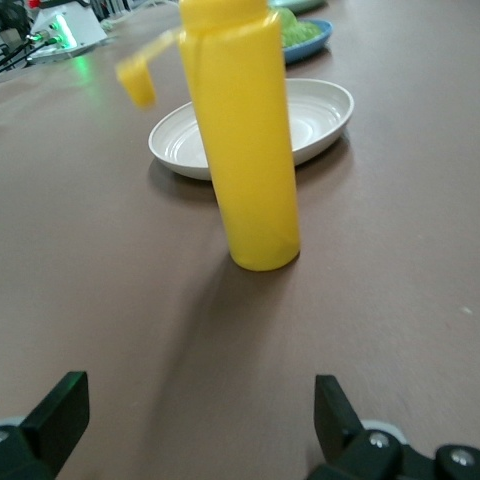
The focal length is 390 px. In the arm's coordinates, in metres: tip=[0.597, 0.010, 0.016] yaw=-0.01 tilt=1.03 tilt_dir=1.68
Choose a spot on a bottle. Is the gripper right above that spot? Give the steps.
Bottle: at (231, 50)
Where the gripper would land: (216, 407)
Offset right in the image ≈ 0.035 m
Offset up in the image ≈ 0.082 m
Image right, in the arm's axes = (cos(yaw), sin(yaw)) = (cos(-0.01), sin(-0.01)) = (1.000, -0.010)
Image up, in the arm's axes = (-sin(yaw), cos(yaw)) = (0.010, 1.000)
Move = offset right * image right + offset up * image up = 0.035 * (1.000, -0.010) + 0.082 * (0.010, 1.000) = (0.036, 0.082) m
Target = tip + move = (0.597, 0.010) + (0.036, 0.082) = (0.633, 0.092) m
Length of the move = sqrt(0.036^2 + 0.082^2) = 0.090 m
Lined up (within 0.02 m)? 0.090 >= 0.02, so no
